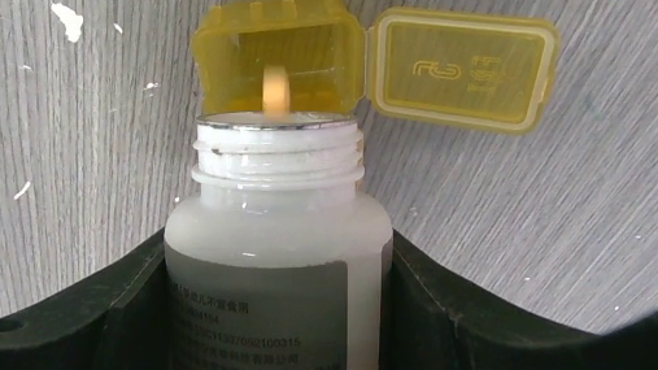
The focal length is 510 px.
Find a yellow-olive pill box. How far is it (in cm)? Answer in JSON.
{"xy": [279, 59], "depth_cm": 12.7}
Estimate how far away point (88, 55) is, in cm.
14.1
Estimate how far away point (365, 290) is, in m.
0.099
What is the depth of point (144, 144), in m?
0.161
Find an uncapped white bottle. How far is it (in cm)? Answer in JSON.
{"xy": [268, 304], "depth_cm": 9.3}
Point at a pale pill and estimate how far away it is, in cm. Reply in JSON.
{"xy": [278, 92], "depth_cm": 12.1}
